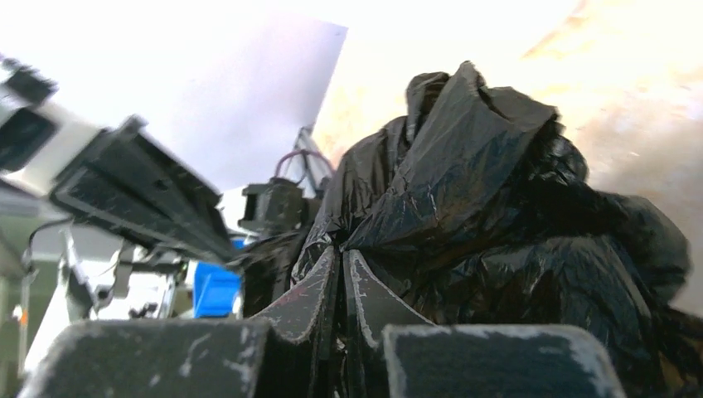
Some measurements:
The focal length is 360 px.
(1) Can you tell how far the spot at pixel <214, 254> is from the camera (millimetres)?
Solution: 243 mm from the camera.
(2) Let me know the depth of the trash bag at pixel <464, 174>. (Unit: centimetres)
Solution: Depth: 15.5 cm.
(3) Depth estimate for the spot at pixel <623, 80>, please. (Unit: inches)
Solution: Estimated at 10.0 in.
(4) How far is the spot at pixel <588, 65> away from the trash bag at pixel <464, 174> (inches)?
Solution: Roughly 8.0 in.
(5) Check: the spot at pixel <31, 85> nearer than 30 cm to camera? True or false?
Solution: True.
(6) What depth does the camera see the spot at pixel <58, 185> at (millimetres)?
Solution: I'd say 226 mm.
